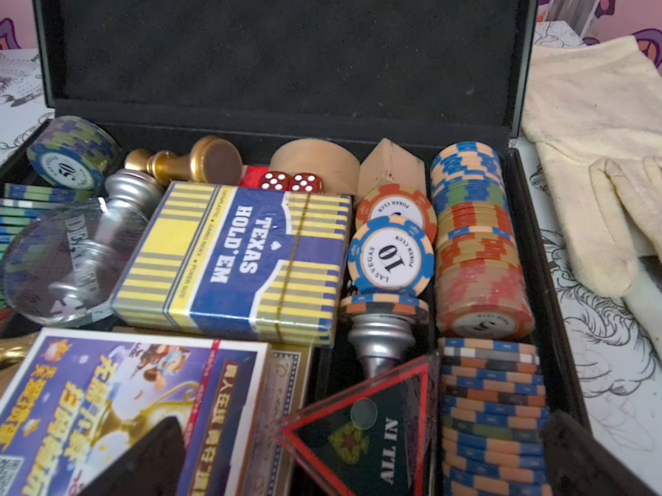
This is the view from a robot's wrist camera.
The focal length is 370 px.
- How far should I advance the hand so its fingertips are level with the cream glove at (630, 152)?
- 16.9 cm.
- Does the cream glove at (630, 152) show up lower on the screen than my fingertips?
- No.
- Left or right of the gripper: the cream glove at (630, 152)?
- Right.
